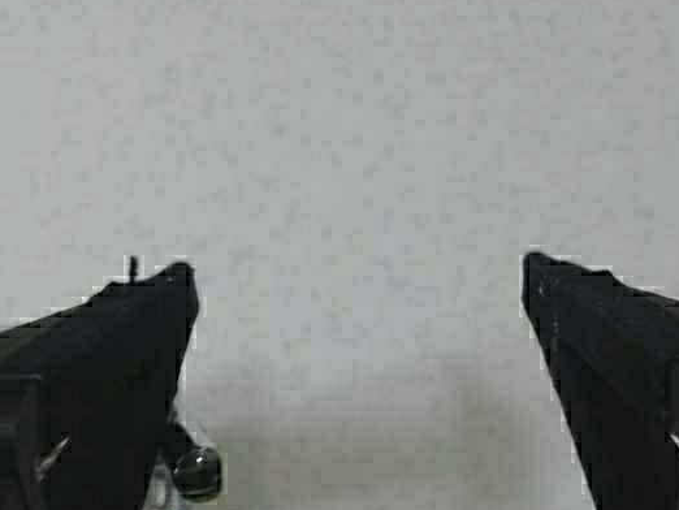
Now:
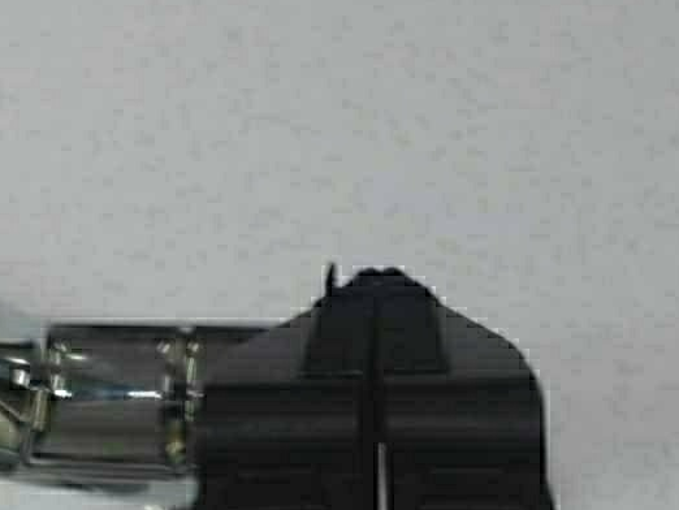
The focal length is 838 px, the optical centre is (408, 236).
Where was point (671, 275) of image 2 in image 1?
[498, 272]
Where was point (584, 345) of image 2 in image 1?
[419, 353]
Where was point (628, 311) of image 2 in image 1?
[459, 313]
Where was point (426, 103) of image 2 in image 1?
[246, 140]
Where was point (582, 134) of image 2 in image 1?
[400, 149]
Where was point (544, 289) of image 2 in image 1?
[375, 304]
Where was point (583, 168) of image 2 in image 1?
[404, 181]
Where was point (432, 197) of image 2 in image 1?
[259, 230]
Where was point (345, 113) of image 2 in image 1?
[168, 161]
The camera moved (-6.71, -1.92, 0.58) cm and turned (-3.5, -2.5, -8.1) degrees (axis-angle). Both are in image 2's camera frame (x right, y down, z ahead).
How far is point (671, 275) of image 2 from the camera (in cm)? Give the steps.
Match in image 1: (498, 272)
Lens distortion: small
Without the rotation = (498, 272) rotated by (3.5, 2.5, 8.1) degrees = (533, 236)
Disparity in x = 533 - 671 = -138 px
Pixels from centre = 533 - 408 = 125 px
Depth = (focal length * move right - pixels from centre * move ahead) / disparity = (838 * (-6.71) - 125 * 0.58) / (-138) = (-5622.98 - 72.5) / (-138) = -5695.48 / (-138) = 41.3 cm
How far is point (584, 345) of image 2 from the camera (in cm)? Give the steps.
Match in image 1: (419, 353)
Lens distortion: small
Without the rotation = (419, 353) rotated by (3.5, 2.5, 8.1) degrees = (442, 304)
Disparity in x = 442 - 584 = -142 px
Pixels from centre = 442 - 408 = 34 px
Depth = (focal length * move right - pixels from centre * move ahead) / disparity = (838 * (-6.71) - 34 * 0.58) / (-142) = (-5622.98 - 19.72) / (-142) = -5642.7 / (-142) = 39.7 cm
